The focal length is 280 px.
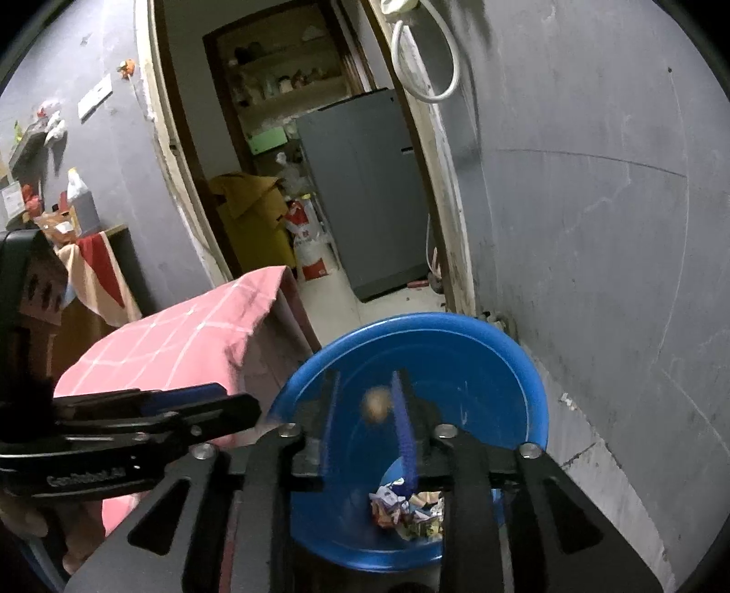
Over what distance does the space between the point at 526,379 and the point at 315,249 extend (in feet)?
5.070

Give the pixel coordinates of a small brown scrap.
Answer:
(377,404)

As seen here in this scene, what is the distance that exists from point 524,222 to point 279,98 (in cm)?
179.7

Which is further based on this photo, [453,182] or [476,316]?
[476,316]

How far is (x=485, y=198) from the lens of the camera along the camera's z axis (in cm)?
71.9

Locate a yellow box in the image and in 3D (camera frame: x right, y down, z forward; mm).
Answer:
(251,215), at (-650, -524, 1508)

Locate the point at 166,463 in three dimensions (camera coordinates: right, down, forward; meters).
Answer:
(-0.069, 0.057, 0.069)

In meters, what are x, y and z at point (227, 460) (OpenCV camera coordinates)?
(-0.040, 0.047, 0.067)

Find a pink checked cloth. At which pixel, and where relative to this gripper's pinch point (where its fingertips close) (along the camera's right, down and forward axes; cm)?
(192,338), offset (-18.1, 0.0, 12.7)

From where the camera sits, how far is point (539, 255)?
1.846 ft

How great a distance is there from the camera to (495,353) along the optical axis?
24.7 centimetres

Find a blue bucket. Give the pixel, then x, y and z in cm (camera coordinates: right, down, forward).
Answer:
[434,319], at (8.2, 1.8, 31.0)

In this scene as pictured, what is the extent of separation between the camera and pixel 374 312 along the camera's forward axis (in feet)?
3.923

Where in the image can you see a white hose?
(456, 62)

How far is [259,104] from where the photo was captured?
4.844 feet

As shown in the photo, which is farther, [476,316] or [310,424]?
[476,316]

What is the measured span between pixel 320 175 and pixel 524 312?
85.1 centimetres

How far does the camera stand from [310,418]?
8.8 centimetres

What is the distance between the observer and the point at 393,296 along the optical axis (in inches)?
49.33

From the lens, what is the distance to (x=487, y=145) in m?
0.593

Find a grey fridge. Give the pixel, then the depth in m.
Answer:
(365, 192), 1.038 m

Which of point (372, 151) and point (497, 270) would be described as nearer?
point (497, 270)

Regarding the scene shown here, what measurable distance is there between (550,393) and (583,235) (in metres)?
0.448
